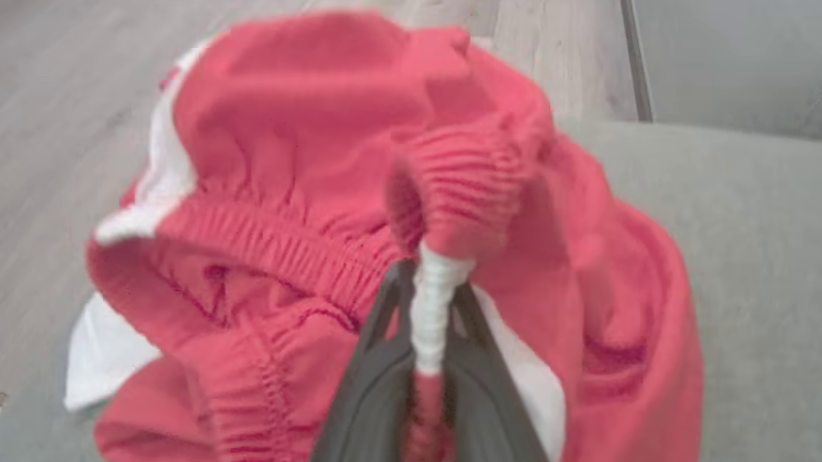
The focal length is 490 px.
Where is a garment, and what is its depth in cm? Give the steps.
Location: (358, 147)
Opposite edges: (93, 279), (690, 299)
Apparent size = √((690 - 93)² + (299 - 279)²) = 597 px
Physical size ≈ 18.9 cm
Depth = focal length · physical size / apparent size = 490 · 18.9 / 597 = 15.5 cm
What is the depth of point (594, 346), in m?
0.15
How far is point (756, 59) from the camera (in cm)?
46.2
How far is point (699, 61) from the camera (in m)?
0.56
